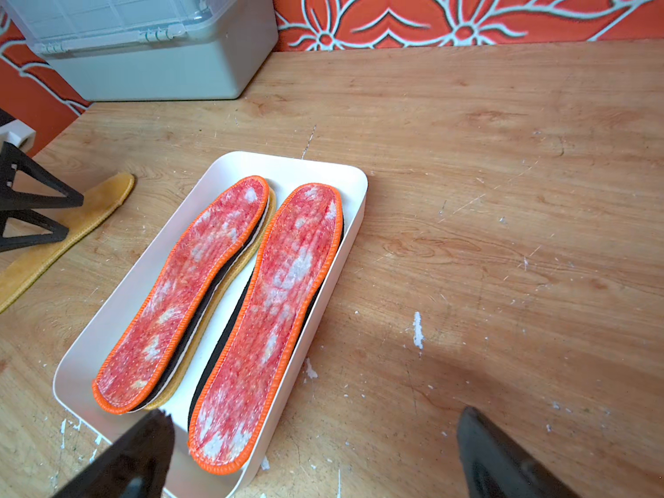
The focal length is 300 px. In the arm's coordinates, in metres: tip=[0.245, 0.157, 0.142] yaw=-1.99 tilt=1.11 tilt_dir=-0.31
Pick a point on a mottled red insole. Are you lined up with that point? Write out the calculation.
Mottled red insole: pixel (299, 247)
Spot straight below the gripper: (356, 458)
Error right in the image ≈ -0.035 m
Error up in the image ≈ 0.150 m
Image right, in the arm's axes = (cos(yaw), sin(yaw)) = (cos(-1.99), sin(-1.99)) = (-0.407, -0.913)
Image up, in the arm's axes = (-sin(yaw), cos(yaw)) = (0.913, -0.407)
Move = error right * image right + error up * image up = -0.035 * (-0.407, -0.913) + 0.150 * (0.913, -0.407) = (0.151, -0.029) m
Goal = tip + move = (0.245, 0.157) + (0.151, -0.029) = (0.396, 0.128) m
Distance to move = sqrt(0.151^2 + (-0.029)^2) = 0.154 m
Lined up (within 0.02 m)? 0.154 >= 0.02, so no
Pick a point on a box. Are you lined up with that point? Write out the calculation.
Box: pixel (200, 490)
Spot straight below the gripper: (356, 458)
Error right in the image ≈ -0.112 m
Error up in the image ≈ -0.017 m
Image right, in the arm's axes = (cos(yaw), sin(yaw)) = (cos(-1.99), sin(-1.99)) = (-0.407, -0.913)
Image up, in the arm's axes = (-sin(yaw), cos(yaw)) = (0.913, -0.407)
Move = error right * image right + error up * image up = -0.112 * (-0.407, -0.913) + (-0.017) * (0.913, -0.407) = (0.030, 0.109) m
Goal = tip + move = (0.245, 0.157) + (0.030, 0.109) = (0.275, 0.266) m
Distance to move = sqrt(0.030^2 + 0.109^2) = 0.113 m
Lined up (within 0.02 m)? 0.113 >= 0.02, so no
